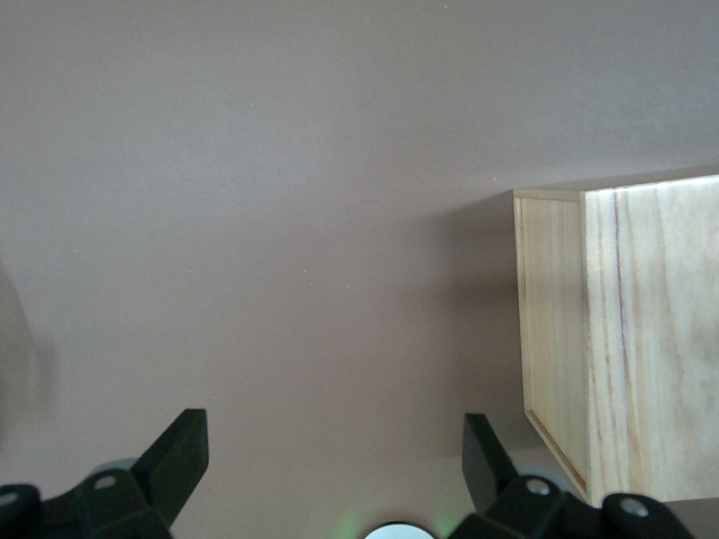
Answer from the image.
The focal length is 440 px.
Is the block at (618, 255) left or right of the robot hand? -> right
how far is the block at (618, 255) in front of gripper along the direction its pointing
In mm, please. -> 254 millimetres
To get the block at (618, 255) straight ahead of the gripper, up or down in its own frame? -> up
